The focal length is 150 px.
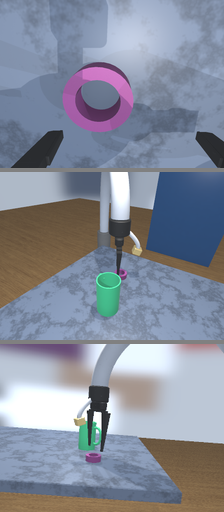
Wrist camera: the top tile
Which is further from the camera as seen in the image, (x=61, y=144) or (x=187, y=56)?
(x=61, y=144)

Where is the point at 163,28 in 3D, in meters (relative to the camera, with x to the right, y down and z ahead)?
(0.037, -0.040, 0.105)

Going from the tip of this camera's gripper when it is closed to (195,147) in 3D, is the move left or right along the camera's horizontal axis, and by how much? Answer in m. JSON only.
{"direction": "right", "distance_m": 0.066}

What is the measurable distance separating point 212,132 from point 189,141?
2.1 centimetres

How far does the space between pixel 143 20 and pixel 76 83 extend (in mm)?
64

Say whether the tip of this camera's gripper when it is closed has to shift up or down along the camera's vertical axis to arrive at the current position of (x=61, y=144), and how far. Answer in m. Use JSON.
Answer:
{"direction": "down", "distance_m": 0.025}

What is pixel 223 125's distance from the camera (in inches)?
5.05

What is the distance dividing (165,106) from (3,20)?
0.140 metres

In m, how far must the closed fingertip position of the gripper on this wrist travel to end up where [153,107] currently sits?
0.042

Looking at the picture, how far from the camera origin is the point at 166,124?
0.129 metres

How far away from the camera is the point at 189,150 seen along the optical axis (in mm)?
138

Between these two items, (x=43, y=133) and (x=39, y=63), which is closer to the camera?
(x=39, y=63)

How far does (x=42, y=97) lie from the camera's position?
124 mm

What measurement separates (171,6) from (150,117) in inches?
3.41

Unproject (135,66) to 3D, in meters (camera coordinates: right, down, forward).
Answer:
(0.018, -0.014, 0.114)

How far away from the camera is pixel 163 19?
0.103 metres

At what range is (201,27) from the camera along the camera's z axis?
0.104m

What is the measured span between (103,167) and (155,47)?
123mm

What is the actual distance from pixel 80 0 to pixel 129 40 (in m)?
0.043

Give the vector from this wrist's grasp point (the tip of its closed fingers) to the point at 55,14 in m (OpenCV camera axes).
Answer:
(-0.051, -0.081, 0.011)

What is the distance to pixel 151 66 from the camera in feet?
0.373

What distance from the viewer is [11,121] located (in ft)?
0.434

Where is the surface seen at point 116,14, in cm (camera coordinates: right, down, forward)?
(0.3, -4.9, 10.3)

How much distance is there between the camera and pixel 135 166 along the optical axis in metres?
0.145
